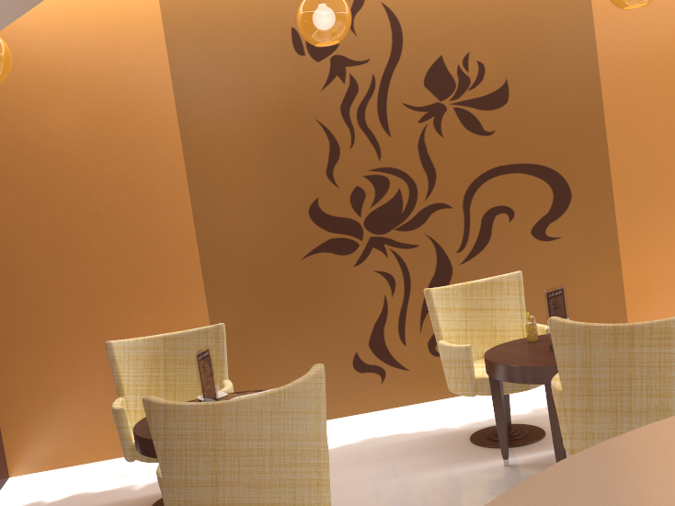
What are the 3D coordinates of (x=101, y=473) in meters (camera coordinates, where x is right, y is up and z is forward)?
(-1.66, -1.55, 5.65)

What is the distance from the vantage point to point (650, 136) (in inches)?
244

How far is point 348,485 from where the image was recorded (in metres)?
4.75

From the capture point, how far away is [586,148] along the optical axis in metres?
6.13

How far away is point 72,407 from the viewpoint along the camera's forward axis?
18.2 ft

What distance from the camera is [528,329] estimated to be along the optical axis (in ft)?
15.7

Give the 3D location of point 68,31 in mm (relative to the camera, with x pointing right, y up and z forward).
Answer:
(-1808, 1485, 5461)

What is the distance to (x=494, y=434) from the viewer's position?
5.27 metres

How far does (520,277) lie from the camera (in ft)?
17.9

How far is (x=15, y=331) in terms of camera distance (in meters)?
5.47

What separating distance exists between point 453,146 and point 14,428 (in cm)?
366

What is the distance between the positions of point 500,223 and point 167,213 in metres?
2.41

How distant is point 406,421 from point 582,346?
2623mm

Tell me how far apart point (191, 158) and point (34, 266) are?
1296 millimetres

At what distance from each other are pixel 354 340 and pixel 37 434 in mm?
2304

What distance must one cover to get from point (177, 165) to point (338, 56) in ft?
4.49

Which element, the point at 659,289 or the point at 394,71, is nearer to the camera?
the point at 394,71

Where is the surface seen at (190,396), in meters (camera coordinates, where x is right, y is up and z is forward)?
(-0.92, -0.90, 5.07)

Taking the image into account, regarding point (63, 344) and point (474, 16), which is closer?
point (63, 344)

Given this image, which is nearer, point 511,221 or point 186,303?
point 186,303

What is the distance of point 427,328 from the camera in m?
5.97
